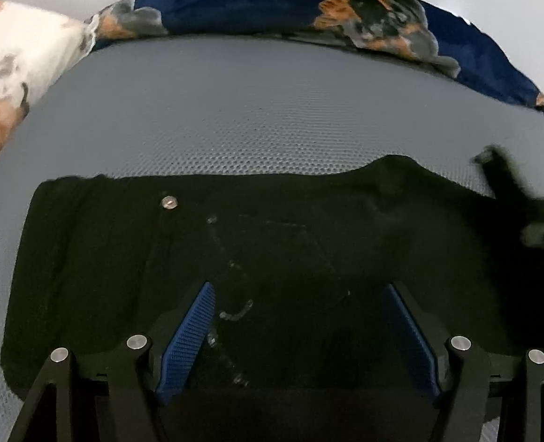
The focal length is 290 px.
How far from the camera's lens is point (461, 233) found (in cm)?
21.2

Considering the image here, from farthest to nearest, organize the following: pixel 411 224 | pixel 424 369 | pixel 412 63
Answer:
pixel 412 63 → pixel 411 224 → pixel 424 369

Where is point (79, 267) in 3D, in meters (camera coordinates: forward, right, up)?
(0.160, -0.129, -0.032)

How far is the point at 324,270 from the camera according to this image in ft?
0.60

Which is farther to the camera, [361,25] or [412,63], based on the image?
[412,63]

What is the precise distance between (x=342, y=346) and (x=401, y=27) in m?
0.48

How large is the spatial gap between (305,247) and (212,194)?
7.4cm

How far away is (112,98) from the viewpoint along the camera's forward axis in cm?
29.7

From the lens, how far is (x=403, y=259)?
0.641ft

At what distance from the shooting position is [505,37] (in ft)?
1.25

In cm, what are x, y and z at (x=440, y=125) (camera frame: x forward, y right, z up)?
(32.3, 22.5, 12.6)

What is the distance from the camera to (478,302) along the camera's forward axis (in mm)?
179

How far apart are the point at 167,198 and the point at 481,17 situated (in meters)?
0.67

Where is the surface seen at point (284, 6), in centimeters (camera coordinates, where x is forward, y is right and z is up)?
(35.8, 1.2, 33.2)

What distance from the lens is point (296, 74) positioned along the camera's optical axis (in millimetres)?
350

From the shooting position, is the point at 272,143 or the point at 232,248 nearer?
the point at 232,248

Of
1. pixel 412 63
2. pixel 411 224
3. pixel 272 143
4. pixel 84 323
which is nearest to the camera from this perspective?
pixel 84 323

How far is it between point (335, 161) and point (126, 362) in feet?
0.78

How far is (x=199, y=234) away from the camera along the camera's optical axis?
184mm

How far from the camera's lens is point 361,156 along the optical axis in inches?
10.52

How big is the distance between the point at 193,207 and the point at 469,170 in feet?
0.99

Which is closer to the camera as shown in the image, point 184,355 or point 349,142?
point 184,355

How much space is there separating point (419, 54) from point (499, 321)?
44.2 cm
